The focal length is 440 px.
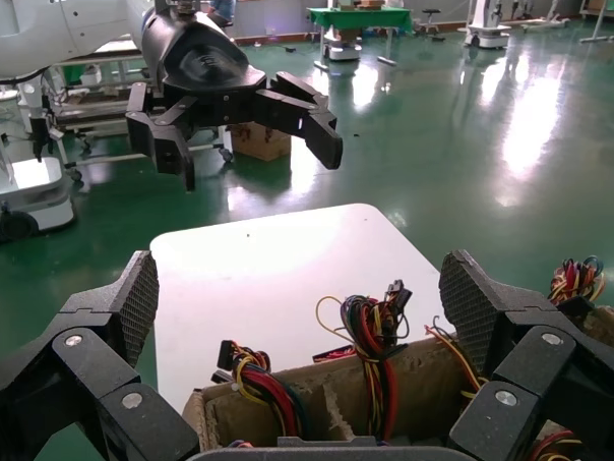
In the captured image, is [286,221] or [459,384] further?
[286,221]

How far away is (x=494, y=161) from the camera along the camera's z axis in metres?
2.566

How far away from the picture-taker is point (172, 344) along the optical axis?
66.9cm

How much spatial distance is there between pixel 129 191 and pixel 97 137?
3.032ft

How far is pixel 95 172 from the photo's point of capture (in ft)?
7.905

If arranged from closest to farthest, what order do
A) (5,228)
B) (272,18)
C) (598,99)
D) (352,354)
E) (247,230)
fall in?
1. (352,354)
2. (247,230)
3. (5,228)
4. (598,99)
5. (272,18)

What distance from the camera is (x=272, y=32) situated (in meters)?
5.607

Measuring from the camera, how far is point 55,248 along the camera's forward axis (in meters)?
1.753

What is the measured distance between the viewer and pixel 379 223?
100.9cm

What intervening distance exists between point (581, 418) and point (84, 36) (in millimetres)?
572

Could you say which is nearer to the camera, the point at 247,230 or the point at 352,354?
the point at 352,354

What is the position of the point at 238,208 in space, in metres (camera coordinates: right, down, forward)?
(-0.329, -0.106, 2.091)

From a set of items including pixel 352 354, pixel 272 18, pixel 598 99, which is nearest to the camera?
pixel 352 354

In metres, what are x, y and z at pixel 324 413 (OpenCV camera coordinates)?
(0.014, 0.147, 0.355)

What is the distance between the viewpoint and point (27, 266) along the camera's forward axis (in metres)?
1.644

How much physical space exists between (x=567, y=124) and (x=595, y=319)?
312.5cm

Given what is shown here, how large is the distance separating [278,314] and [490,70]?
429.6 cm

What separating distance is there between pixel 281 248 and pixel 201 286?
0.626ft

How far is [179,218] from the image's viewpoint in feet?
6.536

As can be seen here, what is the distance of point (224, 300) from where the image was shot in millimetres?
764

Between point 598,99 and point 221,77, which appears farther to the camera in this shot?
point 598,99

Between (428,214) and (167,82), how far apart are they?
73.41 inches

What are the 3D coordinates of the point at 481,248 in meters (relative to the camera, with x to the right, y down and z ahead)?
(0.690, 0.074, 1.832)
